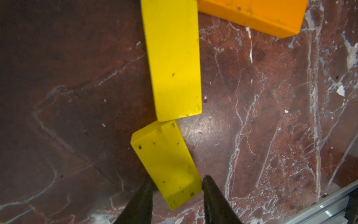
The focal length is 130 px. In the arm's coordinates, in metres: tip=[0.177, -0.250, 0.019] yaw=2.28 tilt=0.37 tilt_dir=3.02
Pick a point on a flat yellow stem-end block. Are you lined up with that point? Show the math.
Flat yellow stem-end block: at (166, 165)
Where the gripper would land: (178, 182)
Error right in the picture ≈ -0.010 m
Error up in the picture ≈ 0.019 m
Picture right, in the arm's axes = (cos(yaw), sin(yaw)) = (cos(2.28), sin(2.28)) = (-0.651, 0.759)
Picture up, in the arm's axes = (-sin(yaw), cos(yaw)) = (-0.759, -0.651)
Move = error right * picture right + error up * picture up = -0.010 * (-0.651, 0.759) + 0.019 * (-0.759, -0.651) = (-0.008, -0.020) m
Target = tip + move = (0.177, -0.250) + (-0.008, -0.020) = (0.169, -0.270) m
Distance to move = sqrt((-0.008)^2 + (-0.020)^2) = 0.022 m
Lined up (within 0.02 m)? 0.022 >= 0.02, so no
